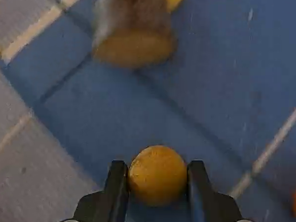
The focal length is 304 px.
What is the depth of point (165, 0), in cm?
13.5
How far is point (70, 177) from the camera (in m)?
0.129
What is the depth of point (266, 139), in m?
0.132
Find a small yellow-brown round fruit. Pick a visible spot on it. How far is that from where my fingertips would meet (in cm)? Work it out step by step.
Where the fingertips would meet: pixel (159, 172), depth ≈ 12.9 cm
Small yellow-brown round fruit: pixel (157, 175), depth ≈ 10.7 cm
Forward = object depth - fingertip depth = 10.7 - 12.9 = -2.2 cm
Right of the fingertips ≈ -0.1 cm
Down from the fingertips ≈ -0.5 cm
Distance = √(forward² + right² + down²) = √((-2.2)² + (-0.1)² + (-0.5)²) = 2.3 cm
